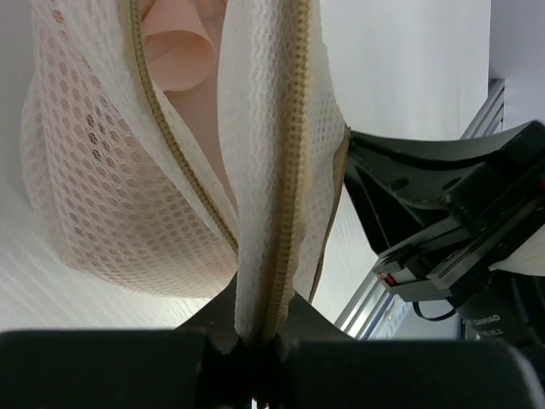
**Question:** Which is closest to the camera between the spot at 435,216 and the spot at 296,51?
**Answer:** The spot at 296,51 is closer.

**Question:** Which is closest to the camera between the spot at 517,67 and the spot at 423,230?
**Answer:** The spot at 423,230 is closer.

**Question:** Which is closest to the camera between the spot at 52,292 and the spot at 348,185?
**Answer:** The spot at 52,292 is closer.

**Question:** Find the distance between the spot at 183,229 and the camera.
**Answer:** Estimated at 14.2 centimetres.

